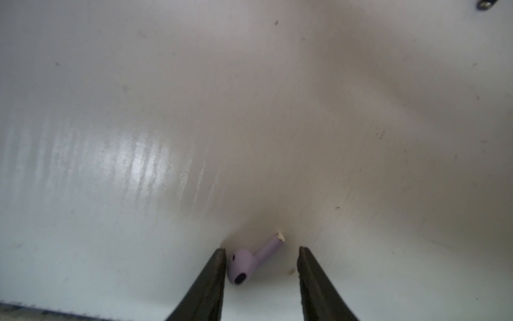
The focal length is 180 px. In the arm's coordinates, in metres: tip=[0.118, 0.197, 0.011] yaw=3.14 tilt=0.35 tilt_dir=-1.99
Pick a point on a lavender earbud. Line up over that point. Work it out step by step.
Lavender earbud: at (243, 262)
Spot straight below the gripper: (259, 250)
Error right in the image ≈ -0.009 m
Error up in the image ≈ -0.004 m
Image right, in the arm's axes = (cos(yaw), sin(yaw)) = (cos(3.14), sin(3.14)) = (-1.000, 0.002)
Image up, in the arm's axes = (-sin(yaw), cos(yaw)) = (-0.002, -1.000)
Move = error right * image right + error up * image up = -0.009 * (-1.000, 0.002) + (-0.004) * (-0.002, -1.000) = (0.009, 0.004) m
Target = tip + move = (0.118, 0.197) + (0.009, 0.004) = (0.127, 0.201) m
Distance to move = sqrt(0.009^2 + 0.004^2) = 0.010 m
Lined up before the move (within 0.02 m)? 0.010 < 0.02, so yes
